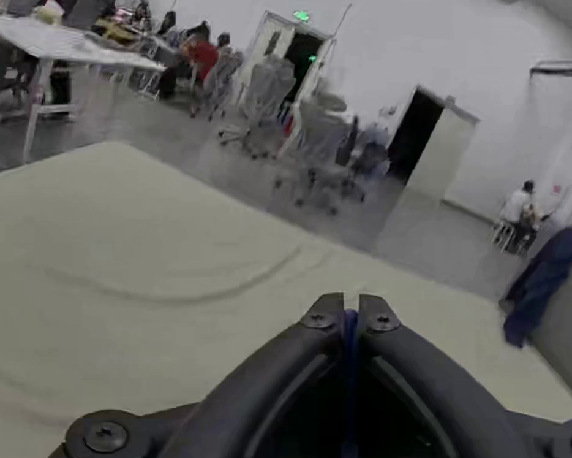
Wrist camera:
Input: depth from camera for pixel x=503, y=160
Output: 6.94 metres
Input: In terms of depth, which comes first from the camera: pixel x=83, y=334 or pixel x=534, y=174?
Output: pixel x=83, y=334
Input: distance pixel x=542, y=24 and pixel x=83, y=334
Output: 9.29 metres
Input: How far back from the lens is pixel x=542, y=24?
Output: 5.53 metres
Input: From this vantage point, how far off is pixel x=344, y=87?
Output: 6.70 metres
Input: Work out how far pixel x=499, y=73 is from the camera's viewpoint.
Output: 6.17 metres
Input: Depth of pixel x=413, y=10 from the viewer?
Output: 5.90 metres
